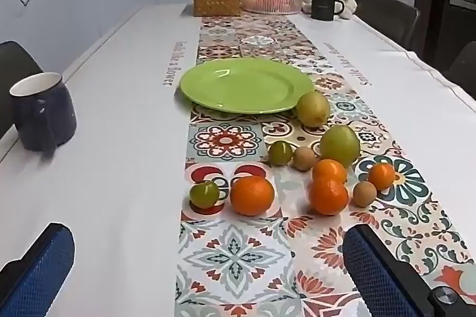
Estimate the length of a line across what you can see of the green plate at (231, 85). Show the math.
Actual size ≈ 21.9 cm
Edges: (179, 86), (313, 86)
Size in pixels = 313 − 179 = 134 px
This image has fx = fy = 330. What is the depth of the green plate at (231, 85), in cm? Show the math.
Depth = focal length × actual size ÷ size in pixels = 330 × 21.9 ÷ 134 = 53.9 cm
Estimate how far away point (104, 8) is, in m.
2.05
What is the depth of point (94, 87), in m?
0.59
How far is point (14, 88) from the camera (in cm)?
39.5
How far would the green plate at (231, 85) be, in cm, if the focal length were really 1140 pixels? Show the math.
Depth = focal length × actual size ÷ size in pixels = 1140 × 21.9 ÷ 134 = 186.3 cm
